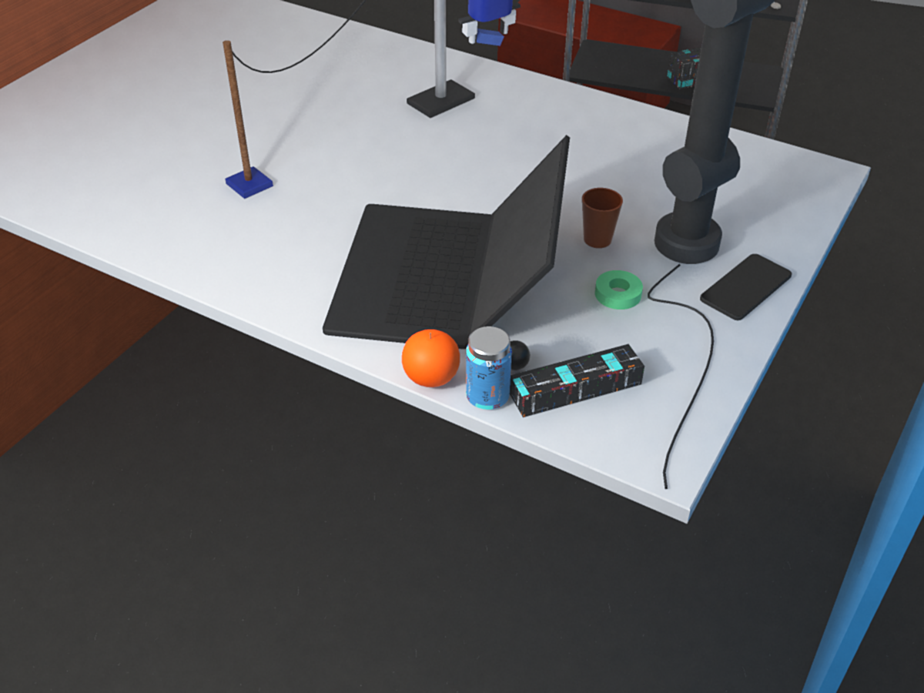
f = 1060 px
Question: Find the real distance, not the image one, between the phone at (745, 286) and the block at (489, 37).
Answer: 2.1ft

Question: Find the real distance, not the image one, between the point at (923, 406) and the box at (576, 379).
Answer: 2.0ft

Question: Find the real distance, not the image one, between the point at (829, 493) and the point at (371, 420).
Answer: 3.5ft

